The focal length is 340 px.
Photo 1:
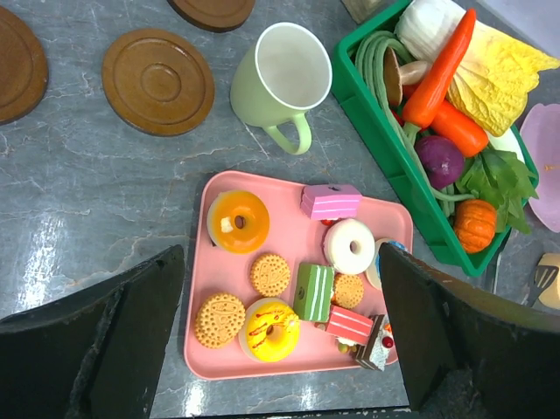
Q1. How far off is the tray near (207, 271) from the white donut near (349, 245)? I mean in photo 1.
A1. 7 in

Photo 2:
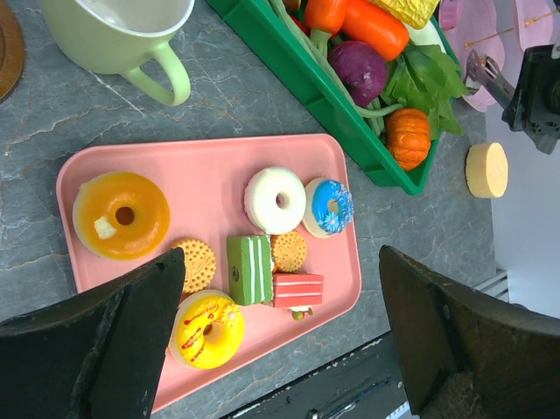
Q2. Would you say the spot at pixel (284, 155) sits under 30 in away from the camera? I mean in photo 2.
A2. yes

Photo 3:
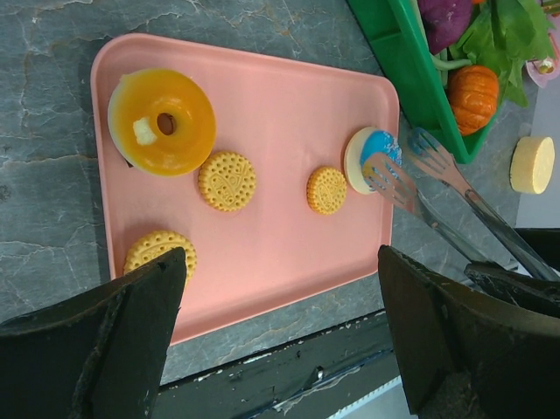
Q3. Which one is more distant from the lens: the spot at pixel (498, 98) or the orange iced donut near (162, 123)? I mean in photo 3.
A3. the spot at pixel (498, 98)

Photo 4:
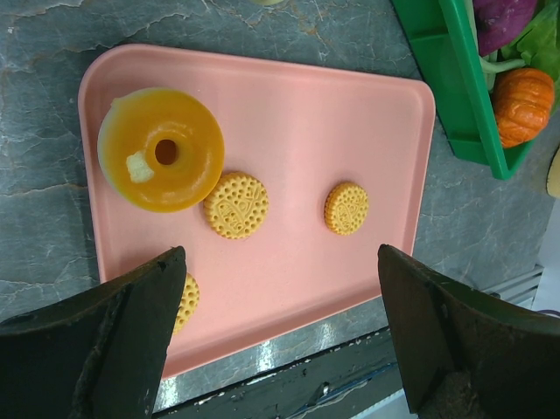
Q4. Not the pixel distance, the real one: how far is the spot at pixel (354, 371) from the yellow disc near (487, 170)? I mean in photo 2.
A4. 17 in

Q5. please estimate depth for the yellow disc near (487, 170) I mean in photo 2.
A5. 25 in

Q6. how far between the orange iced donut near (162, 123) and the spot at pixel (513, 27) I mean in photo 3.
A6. 15 in

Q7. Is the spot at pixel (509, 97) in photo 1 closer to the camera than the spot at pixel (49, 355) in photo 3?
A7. no

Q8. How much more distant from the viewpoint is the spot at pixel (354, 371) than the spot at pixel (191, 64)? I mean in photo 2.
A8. 5 in

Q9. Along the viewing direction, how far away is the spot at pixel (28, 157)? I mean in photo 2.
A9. 10 in

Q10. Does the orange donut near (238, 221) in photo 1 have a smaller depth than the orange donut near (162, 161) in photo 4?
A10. no

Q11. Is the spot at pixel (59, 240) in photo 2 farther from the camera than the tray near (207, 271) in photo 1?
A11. no

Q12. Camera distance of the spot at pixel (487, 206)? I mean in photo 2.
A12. 28 in

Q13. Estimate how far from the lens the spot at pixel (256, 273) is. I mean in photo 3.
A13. 12 in

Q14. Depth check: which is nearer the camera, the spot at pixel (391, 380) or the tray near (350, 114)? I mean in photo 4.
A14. the tray near (350, 114)

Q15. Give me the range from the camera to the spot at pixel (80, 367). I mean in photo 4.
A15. 3 in

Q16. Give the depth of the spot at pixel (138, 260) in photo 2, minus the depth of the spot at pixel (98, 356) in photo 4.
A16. 8 in

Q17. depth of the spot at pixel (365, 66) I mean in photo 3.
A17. 14 in

